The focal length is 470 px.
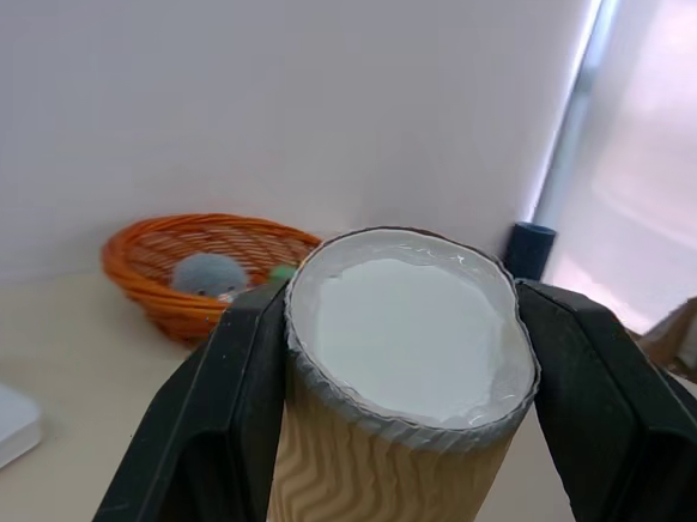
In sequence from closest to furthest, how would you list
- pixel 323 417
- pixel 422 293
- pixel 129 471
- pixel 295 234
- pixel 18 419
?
pixel 129 471 → pixel 323 417 → pixel 422 293 → pixel 18 419 → pixel 295 234

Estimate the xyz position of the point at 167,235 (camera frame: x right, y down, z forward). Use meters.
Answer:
(-0.233, -0.034, 0.621)

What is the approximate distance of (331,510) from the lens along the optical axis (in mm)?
90

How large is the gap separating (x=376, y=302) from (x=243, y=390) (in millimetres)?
44

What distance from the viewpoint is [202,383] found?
0.213 ft

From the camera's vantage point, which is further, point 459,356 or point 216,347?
point 459,356

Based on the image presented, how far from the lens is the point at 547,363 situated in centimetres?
8.5

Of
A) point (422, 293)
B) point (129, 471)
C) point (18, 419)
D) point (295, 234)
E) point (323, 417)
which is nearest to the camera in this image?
point (129, 471)

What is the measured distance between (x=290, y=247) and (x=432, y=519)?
0.601 metres

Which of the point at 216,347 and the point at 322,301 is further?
the point at 322,301

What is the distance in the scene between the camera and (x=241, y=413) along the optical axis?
0.061 metres

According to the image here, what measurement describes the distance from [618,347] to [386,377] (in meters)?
0.038

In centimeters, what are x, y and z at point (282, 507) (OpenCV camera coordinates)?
(-1.4, 5.1, 9.8)

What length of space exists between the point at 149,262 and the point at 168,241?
0.049 m

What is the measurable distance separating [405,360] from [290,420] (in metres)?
0.025

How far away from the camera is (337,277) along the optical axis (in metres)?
0.106

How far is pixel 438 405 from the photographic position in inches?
3.16

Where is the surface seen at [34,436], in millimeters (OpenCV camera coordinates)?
(-225, 126, 344)

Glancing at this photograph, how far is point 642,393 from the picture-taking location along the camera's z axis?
0.205ft

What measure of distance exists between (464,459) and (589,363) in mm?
27

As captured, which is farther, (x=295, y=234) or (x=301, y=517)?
(x=295, y=234)

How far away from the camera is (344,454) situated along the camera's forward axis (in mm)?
83

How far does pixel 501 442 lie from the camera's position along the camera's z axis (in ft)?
0.275
